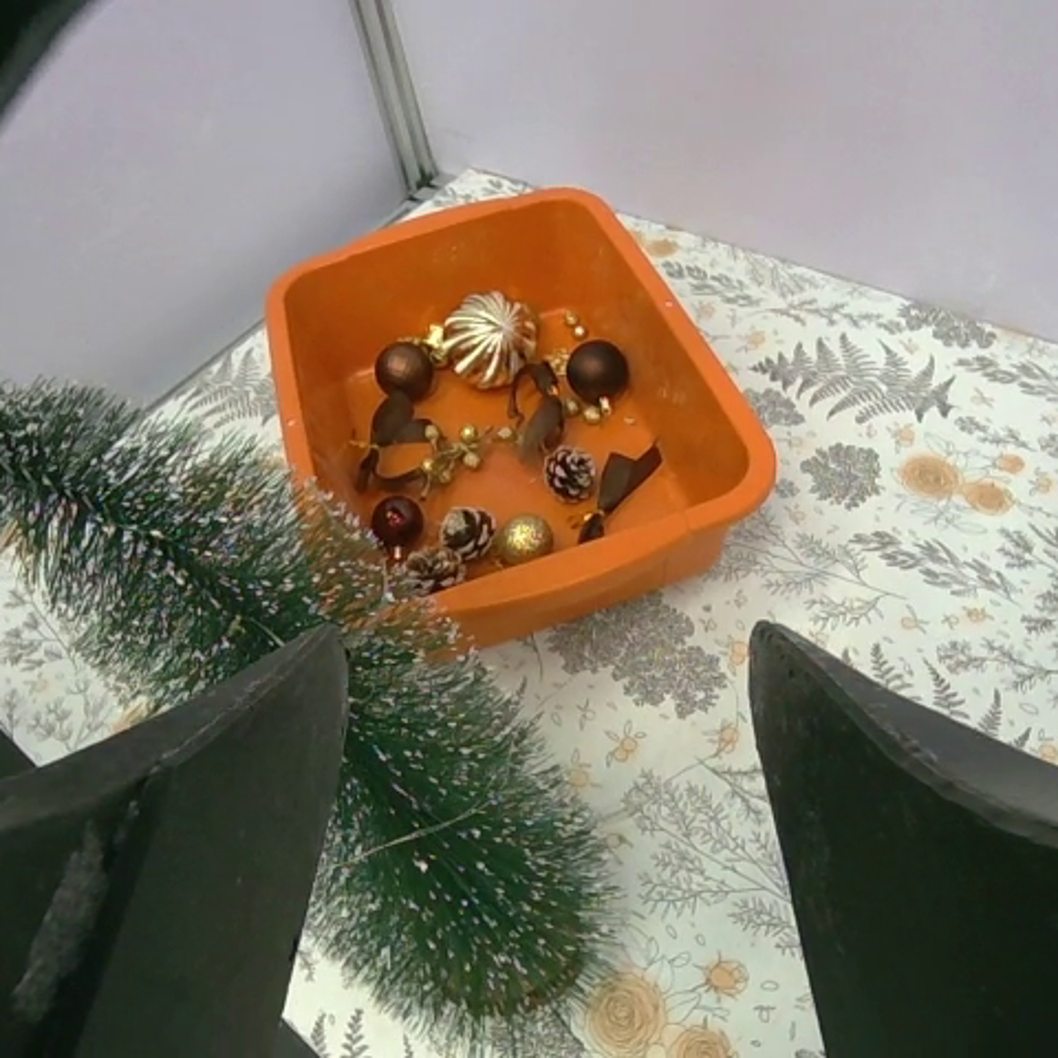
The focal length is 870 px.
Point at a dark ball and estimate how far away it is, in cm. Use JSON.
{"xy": [404, 373], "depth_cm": 69.6}
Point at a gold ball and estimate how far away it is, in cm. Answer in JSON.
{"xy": [527, 538], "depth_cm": 58.1}
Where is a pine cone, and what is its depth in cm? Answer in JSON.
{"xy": [571, 472], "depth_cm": 61.6}
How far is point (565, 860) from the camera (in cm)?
35.8
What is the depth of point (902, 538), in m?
0.59
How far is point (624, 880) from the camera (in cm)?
47.4
